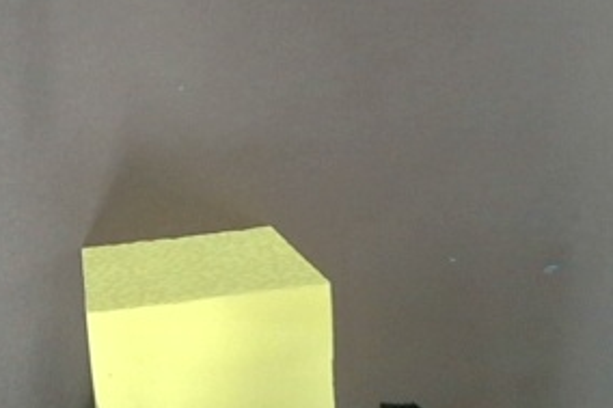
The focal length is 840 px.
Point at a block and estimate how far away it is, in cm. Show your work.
Location: (212, 335)
Endpoints: (96, 398), (330, 374)
Span in pixels = sqrt((330 - 96)^2 + (398 - 374)^2) = 235 px
Actual span: about 5.3 cm
Distance = focal length * actual span / span in pixels = 840 * 5.3 / 235 = 18.9 cm
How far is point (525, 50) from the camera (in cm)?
26.5
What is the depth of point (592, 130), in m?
0.271
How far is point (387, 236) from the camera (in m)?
0.267
